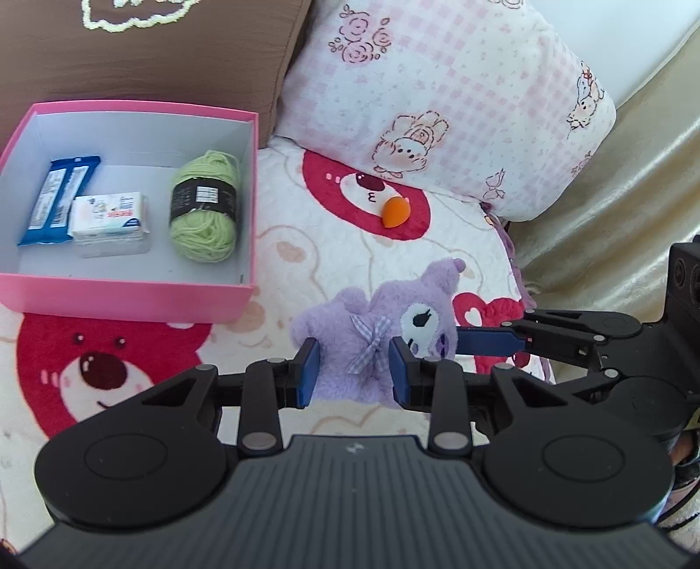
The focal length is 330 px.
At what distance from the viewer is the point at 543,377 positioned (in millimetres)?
482

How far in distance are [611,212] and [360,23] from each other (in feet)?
2.478

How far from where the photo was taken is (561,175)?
580 millimetres

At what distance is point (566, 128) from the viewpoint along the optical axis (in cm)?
47.2

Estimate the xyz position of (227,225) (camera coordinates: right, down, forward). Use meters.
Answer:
(-0.121, -0.042, 0.297)

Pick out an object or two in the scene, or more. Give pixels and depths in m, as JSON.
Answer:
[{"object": "bed", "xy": [280, 244], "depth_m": 0.392}]

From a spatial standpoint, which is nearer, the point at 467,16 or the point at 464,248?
the point at 467,16

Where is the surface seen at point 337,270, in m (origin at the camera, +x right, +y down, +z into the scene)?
(-0.019, 0.001, 0.411)

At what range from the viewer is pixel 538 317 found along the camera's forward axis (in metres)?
0.191

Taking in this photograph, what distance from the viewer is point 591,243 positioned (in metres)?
0.713

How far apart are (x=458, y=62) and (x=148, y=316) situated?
48.4cm

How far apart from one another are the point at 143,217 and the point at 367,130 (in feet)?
1.050

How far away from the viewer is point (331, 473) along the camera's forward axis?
0.050 metres

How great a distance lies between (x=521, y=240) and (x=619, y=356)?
82.8 cm

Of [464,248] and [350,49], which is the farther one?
[464,248]

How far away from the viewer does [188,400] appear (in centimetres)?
7.0

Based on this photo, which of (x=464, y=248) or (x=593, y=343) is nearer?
(x=593, y=343)

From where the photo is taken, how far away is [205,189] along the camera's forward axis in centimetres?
29.3
